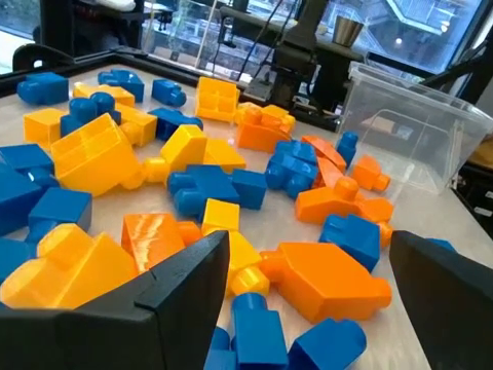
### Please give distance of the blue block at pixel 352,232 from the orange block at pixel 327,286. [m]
0.093

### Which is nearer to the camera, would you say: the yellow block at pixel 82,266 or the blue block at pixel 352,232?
yellow block

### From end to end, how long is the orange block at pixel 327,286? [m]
0.099

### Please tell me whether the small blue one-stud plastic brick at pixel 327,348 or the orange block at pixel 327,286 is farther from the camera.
orange block

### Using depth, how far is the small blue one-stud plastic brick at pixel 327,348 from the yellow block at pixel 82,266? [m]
0.160

